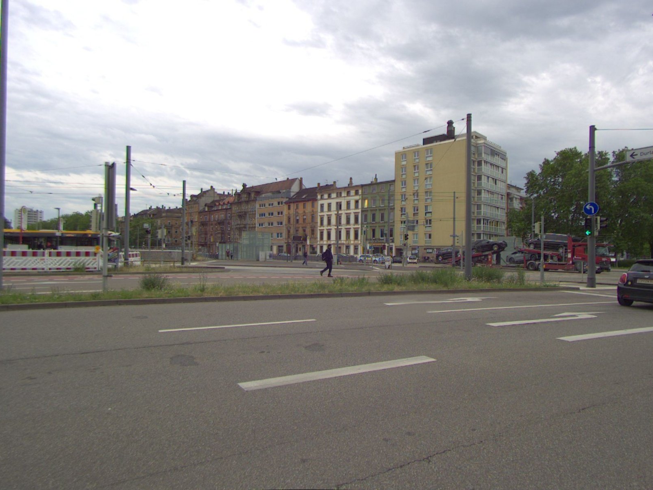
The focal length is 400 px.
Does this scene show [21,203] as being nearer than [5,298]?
No

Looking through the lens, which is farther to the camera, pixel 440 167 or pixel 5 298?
pixel 440 167

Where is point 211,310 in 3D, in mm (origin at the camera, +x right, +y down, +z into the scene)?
(-2420, 1321, 8296)

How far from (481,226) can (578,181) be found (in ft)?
59.7

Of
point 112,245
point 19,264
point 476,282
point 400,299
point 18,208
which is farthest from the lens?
point 18,208

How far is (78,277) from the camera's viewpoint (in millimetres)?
15735

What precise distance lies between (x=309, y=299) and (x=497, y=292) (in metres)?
7.00

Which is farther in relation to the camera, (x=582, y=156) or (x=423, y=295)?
(x=582, y=156)

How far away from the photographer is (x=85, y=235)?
38.6m

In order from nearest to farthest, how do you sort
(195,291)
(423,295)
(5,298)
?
(5,298), (195,291), (423,295)

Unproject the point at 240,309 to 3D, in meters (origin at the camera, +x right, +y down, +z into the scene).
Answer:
(-1.87, 1.34, 8.58)

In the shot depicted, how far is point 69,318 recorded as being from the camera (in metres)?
6.98

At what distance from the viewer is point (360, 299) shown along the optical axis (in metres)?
10.8

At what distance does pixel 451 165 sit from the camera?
256ft

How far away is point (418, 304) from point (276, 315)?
4.06 m

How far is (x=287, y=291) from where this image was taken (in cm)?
1111

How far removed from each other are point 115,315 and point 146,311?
0.60 meters

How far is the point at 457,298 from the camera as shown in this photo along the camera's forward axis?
1184 cm

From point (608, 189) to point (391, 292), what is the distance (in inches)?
3083

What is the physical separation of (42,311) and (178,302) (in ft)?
8.64

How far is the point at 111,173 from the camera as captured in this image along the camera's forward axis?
31.7 feet

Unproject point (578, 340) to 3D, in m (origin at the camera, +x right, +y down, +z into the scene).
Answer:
(4.17, 1.53, 6.87)

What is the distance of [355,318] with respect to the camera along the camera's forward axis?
801 centimetres
